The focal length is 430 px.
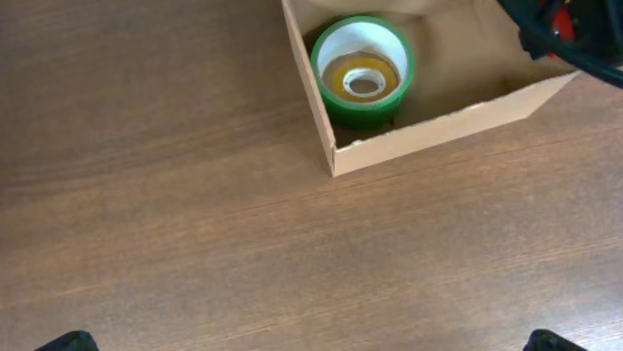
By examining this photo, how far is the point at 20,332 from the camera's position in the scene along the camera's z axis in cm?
39.9

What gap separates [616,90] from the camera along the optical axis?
41.2 centimetres

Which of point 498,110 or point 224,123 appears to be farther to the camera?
point 224,123

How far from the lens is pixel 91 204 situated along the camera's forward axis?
424 mm

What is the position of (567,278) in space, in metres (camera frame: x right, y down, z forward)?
(0.227, 0.091, 0.376)

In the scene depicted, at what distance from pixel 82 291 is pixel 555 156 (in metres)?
0.463

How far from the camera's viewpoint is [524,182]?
1.307ft

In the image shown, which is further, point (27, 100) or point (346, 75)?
point (27, 100)

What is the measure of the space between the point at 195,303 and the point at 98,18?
1.057 feet

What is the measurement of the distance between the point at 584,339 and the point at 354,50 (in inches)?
13.03

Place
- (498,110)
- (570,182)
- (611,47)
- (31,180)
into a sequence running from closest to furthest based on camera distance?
(611,47) → (498,110) → (570,182) → (31,180)

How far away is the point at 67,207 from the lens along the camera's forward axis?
0.425 m

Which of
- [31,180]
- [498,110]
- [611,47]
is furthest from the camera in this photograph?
[31,180]

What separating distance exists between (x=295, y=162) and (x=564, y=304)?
0.898ft

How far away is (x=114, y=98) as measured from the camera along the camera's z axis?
17.71 inches

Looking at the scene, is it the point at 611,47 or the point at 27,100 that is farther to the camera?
the point at 27,100

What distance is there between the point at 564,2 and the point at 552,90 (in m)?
0.136

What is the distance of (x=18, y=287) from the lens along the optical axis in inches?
16.12

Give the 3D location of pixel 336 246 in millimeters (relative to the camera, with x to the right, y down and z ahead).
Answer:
(23, 65, 397)

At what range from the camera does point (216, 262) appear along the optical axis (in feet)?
1.318

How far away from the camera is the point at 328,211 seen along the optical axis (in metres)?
0.405

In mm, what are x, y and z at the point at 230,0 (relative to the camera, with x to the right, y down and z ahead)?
(-86, -184, 467)

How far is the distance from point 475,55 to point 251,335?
34.3cm
